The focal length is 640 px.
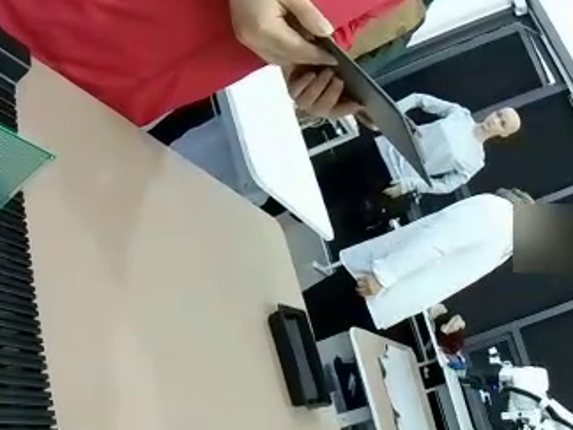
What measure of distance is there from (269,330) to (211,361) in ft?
0.852

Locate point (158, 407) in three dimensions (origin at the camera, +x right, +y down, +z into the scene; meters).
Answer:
(-0.139, 0.208, 0.661)

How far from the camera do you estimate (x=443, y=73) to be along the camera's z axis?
5314 millimetres

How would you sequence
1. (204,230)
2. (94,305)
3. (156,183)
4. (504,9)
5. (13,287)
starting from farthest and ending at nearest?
(504,9)
(204,230)
(156,183)
(94,305)
(13,287)

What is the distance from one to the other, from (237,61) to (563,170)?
4.562m

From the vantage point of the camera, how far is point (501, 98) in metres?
5.107

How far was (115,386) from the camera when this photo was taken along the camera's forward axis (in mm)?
606

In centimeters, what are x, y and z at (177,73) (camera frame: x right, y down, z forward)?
(-15.1, -20.1, 87.8)

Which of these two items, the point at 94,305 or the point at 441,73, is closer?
the point at 94,305

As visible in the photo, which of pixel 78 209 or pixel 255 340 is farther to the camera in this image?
pixel 255 340

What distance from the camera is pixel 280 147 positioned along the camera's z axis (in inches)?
67.33

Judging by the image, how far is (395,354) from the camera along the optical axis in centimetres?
267.2

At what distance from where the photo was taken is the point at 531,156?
4.932 metres

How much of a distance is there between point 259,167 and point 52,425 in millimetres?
1044

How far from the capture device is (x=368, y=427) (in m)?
2.062

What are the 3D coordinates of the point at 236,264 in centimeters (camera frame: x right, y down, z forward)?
(-8.2, 8.0, 103.3)

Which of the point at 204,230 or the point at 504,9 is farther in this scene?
the point at 504,9

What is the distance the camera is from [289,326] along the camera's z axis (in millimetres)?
1119

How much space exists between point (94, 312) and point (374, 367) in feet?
5.743

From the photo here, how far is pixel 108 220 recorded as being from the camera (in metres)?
0.717

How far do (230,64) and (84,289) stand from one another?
16.07 inches

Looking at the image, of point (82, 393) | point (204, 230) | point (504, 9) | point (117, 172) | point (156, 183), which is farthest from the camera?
point (504, 9)

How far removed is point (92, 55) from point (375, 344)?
5.902 ft
